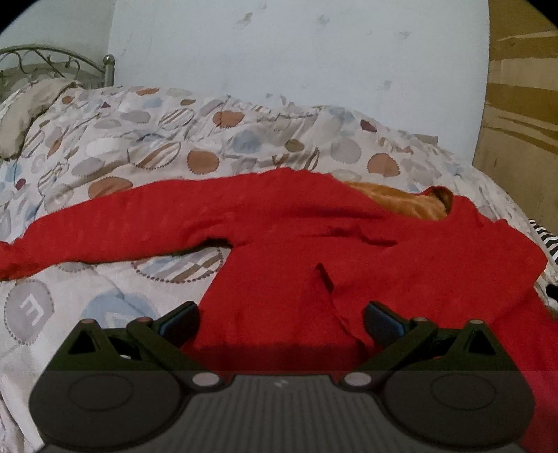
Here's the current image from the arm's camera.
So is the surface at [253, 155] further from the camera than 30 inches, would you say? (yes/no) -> No.
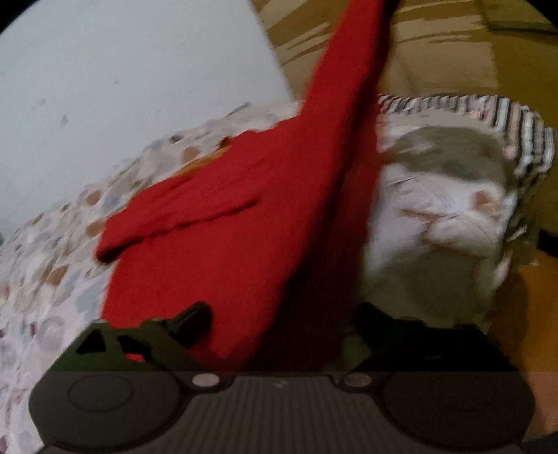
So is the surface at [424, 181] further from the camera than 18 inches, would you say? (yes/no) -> No.
